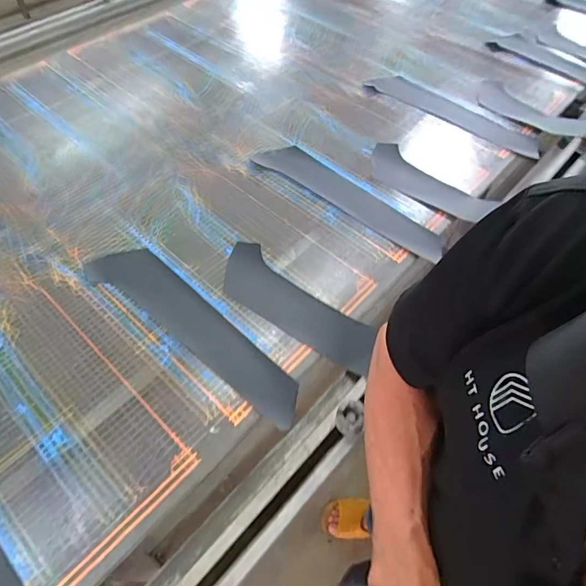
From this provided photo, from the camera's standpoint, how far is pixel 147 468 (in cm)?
55.4

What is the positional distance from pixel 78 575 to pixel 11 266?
1.587ft

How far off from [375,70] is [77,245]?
2.541ft

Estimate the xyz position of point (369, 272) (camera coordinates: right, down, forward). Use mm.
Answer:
(127, -35, 723)

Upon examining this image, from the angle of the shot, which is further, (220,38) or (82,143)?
(220,38)

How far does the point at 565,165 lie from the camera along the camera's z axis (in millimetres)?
841

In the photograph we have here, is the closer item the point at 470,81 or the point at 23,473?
the point at 23,473

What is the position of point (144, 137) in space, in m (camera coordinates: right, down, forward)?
(-0.310, -0.326, 0.906)

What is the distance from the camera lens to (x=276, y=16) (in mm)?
1225

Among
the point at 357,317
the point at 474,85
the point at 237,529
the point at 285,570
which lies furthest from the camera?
the point at 285,570

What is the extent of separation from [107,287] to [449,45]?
0.997 m

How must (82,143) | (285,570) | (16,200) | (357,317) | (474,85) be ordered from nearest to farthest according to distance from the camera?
(357,317), (16,200), (82,143), (474,85), (285,570)

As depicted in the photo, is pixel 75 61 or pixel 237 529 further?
pixel 75 61

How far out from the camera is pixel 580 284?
21.6 cm

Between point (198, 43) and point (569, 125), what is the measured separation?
2.928 ft

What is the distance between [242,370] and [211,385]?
48 mm

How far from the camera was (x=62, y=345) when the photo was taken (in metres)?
0.647

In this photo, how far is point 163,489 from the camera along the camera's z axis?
1.776ft

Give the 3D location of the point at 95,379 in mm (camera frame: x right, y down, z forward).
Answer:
(-279, 123, 618)

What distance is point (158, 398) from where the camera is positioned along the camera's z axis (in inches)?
23.82

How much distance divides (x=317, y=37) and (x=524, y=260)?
3.539 ft

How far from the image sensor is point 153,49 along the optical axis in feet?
3.606

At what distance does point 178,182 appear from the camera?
839mm
